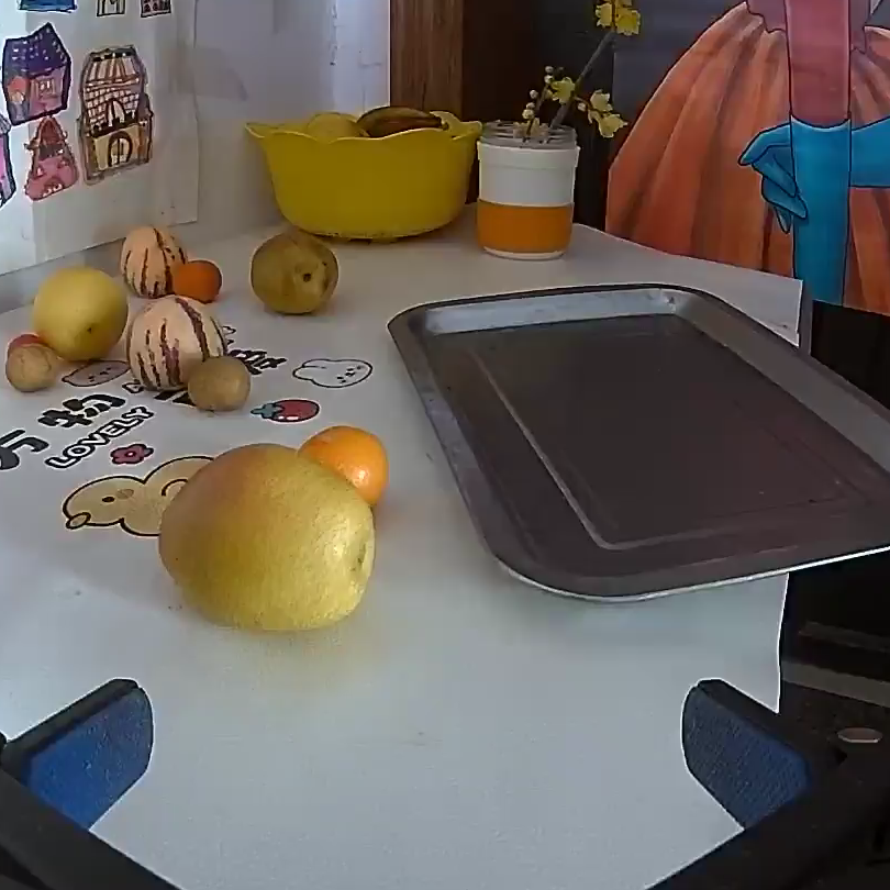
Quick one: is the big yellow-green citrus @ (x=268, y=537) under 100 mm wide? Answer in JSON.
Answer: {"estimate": true}
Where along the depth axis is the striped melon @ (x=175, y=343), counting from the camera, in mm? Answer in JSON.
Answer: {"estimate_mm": 385}
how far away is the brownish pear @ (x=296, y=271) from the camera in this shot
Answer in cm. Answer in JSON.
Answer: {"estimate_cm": 48.7}
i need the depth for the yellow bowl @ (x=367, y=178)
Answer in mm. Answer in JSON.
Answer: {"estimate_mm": 621}
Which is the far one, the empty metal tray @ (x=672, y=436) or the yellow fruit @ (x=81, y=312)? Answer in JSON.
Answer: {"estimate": "yellow fruit"}
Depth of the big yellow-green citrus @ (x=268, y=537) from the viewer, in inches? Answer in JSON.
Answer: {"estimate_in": 8.5}
